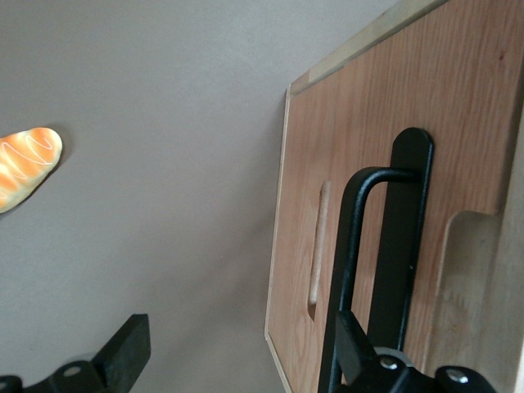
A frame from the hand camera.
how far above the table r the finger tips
About 23.0 cm

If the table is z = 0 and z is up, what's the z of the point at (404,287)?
About 25.4 cm

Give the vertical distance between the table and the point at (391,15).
About 20.4 cm

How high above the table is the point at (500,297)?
About 29.4 cm

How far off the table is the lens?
About 38.2 cm

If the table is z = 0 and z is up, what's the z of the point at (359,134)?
About 18.4 cm

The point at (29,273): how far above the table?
About 0.0 cm

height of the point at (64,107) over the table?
About 0.0 cm

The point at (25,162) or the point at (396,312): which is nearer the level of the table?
The point at (25,162)

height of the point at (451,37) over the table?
About 25.3 cm

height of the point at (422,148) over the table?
About 25.0 cm

